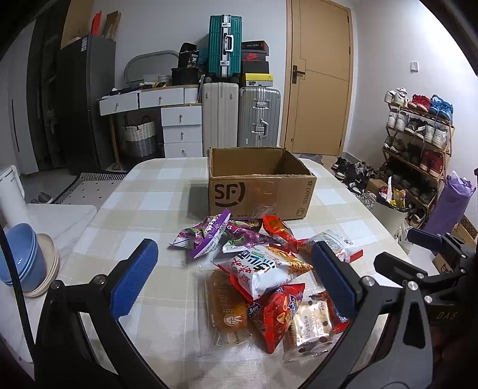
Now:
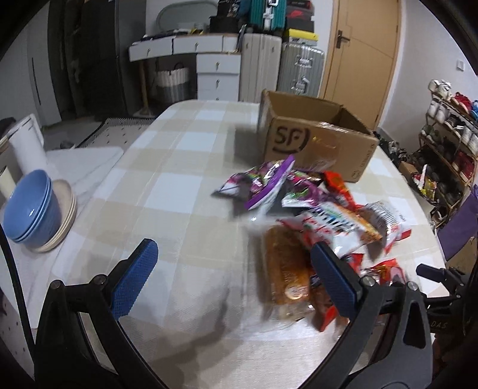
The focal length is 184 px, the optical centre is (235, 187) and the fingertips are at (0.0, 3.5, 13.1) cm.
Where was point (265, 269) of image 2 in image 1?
[207, 304]
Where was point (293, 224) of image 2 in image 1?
[226, 267]
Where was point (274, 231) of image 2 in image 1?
[215, 274]
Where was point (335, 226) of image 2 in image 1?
[256, 266]
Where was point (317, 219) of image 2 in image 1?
[242, 261]
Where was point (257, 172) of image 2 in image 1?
[201, 226]
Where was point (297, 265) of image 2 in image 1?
[232, 300]
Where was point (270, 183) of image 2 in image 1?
[209, 235]
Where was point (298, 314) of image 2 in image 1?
[239, 339]
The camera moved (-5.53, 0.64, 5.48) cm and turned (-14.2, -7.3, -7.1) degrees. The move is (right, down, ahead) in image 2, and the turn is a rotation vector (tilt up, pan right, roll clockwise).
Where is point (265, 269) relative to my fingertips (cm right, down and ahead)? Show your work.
Match in image 1: (207, 304)
Lens distortion: too large to triangulate
Estimated depth ≈ 18.4 cm
Right of the camera ≈ 3.3 cm
Down from the camera ≈ 8.9 cm
Offset = (right, down, depth) − fingertips = (3.3, 8.9, 18.4) − (0.0, 3.5, 13.1) = (3.3, 5.4, 5.3) cm
Between the fingers? no
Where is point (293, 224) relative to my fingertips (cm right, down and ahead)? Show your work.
Match in image 1: (226, 267)
Lens distortion: too large to triangulate
Estimated depth ≈ 19.2 cm
Right of the camera ≈ 6.4 cm
Down from the camera ≈ 4.1 cm
Offset = (right, down, depth) − fingertips = (6.4, 4.1, 19.2) − (0.0, 3.5, 13.1) = (6.4, 0.6, 6.1) cm
Between the fingers? no
